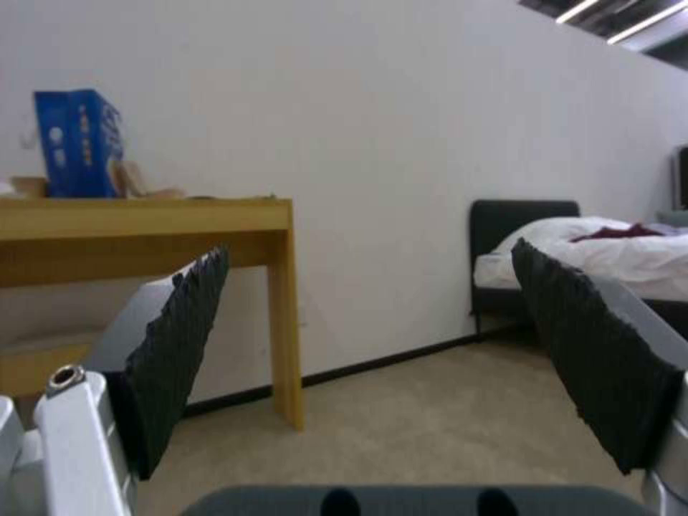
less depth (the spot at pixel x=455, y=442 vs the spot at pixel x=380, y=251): the spot at pixel x=455, y=442
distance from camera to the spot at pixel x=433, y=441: 1.38 metres
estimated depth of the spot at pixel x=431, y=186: 2.46 metres
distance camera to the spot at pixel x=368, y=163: 2.23 metres
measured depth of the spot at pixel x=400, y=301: 2.32 metres
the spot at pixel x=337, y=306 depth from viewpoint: 2.11 metres
